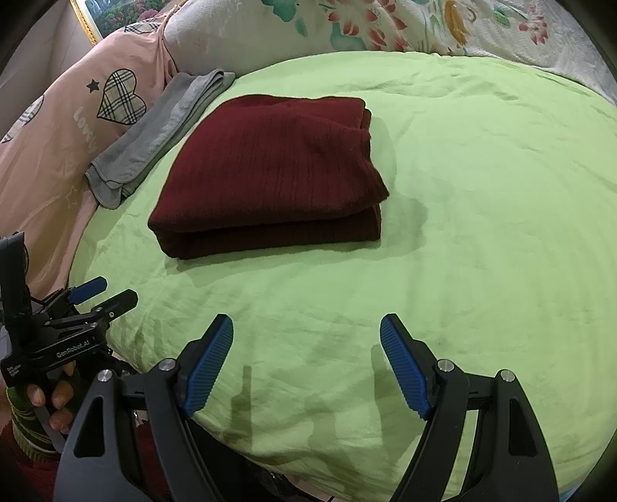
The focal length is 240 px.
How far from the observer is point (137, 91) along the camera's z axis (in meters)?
0.476

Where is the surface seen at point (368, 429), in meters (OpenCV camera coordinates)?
(0.038, 0.103, 0.111)

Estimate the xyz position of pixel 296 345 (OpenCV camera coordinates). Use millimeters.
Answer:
(-6, 62, 157)

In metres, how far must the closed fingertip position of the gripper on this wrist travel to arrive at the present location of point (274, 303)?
0.054

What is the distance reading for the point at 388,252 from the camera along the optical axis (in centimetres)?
17.4

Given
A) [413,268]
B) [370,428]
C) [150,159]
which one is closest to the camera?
[370,428]

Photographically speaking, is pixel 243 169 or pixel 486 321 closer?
pixel 486 321

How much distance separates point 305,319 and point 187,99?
25.27 inches

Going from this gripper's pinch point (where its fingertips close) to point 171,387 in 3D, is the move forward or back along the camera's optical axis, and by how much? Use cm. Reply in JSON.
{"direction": "back", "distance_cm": 6.4}

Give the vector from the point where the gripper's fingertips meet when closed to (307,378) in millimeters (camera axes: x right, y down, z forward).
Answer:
(0, 44, 14)

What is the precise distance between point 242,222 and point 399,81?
37.7cm

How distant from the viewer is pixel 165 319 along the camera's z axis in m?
0.202

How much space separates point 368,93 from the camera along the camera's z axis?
0.326 meters

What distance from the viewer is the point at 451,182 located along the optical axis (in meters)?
0.184

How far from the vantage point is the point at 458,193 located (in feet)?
0.570

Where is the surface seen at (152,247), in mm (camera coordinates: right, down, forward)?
(-204, -11, 272)

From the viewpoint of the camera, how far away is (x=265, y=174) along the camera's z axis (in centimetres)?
18.8

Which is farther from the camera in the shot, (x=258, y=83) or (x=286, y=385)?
(x=258, y=83)

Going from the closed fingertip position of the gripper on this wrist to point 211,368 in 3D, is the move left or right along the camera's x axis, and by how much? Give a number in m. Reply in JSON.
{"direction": "left", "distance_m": 0.041}

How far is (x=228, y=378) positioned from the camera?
0.157 meters

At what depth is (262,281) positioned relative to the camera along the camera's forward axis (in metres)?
0.192

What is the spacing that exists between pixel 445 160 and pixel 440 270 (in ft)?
0.434

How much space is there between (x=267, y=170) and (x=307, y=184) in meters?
0.038

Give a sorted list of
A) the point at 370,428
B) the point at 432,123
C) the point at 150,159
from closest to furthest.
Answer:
the point at 370,428 < the point at 432,123 < the point at 150,159

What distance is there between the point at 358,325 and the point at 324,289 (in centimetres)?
3.7

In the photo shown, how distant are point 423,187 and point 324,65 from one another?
42.7 centimetres

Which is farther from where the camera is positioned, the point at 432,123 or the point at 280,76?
the point at 280,76
